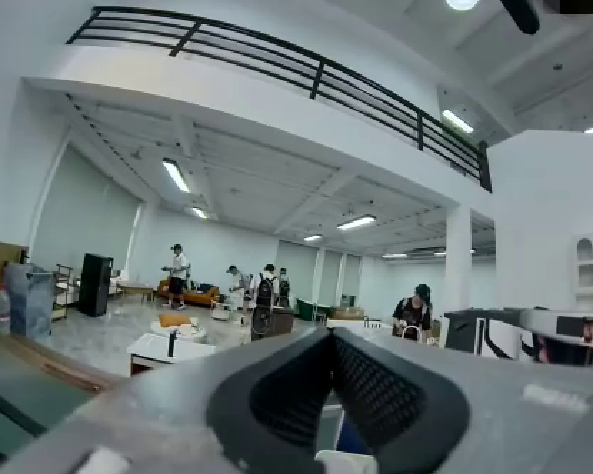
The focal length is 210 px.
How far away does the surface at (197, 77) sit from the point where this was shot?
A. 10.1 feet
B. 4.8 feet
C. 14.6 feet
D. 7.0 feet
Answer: B. 4.8 feet
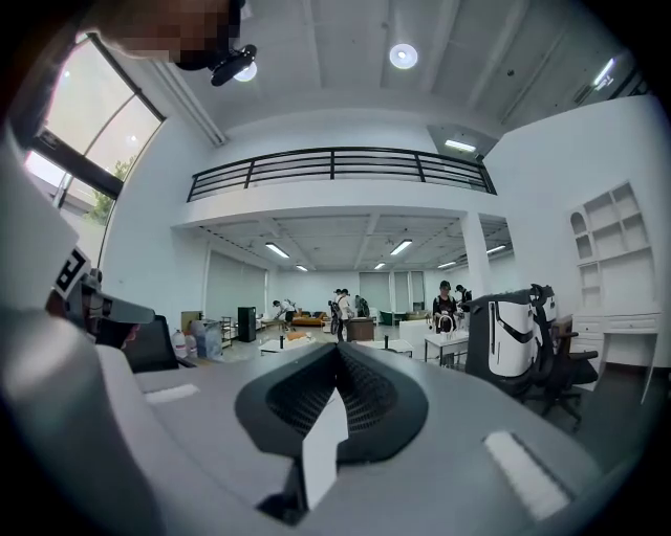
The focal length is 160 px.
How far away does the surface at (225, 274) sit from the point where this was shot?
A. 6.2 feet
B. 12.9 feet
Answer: B. 12.9 feet
